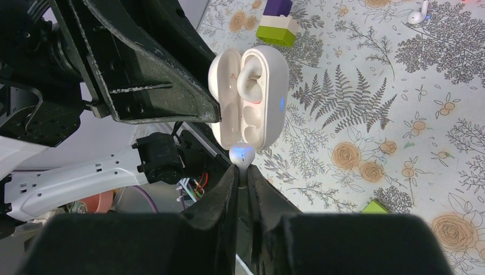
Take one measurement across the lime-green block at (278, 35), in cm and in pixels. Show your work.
Actual size: about 7.0 cm
Endpoints: (256, 32), (294, 38)
Size in pixels = sqrt((294 - 256)^2 + (38 - 32)^2) = 38 px
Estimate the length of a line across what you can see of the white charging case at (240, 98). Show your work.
Actual size: about 4.2 cm
Endpoints: (215, 98), (286, 98)
Size in pixels = 286 - 215 = 71 px
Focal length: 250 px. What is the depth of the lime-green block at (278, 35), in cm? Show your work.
Distance from the camera = focal length * actual size / size in pixels = 250 * 7.0 / 38 = 46.1 cm
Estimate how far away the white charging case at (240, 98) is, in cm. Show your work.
Distance from the camera = focal length * actual size / size in pixels = 250 * 4.2 / 71 = 14.8 cm
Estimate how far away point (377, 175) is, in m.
0.33
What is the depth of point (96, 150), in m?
0.72
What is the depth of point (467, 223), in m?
0.27
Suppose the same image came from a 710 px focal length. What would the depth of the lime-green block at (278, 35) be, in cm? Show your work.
Distance from the camera = focal length * actual size / size in pixels = 710 * 7.0 / 38 = 130.8 cm
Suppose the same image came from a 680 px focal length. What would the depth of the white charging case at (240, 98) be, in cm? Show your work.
Distance from the camera = focal length * actual size / size in pixels = 680 * 4.2 / 71 = 40.2 cm
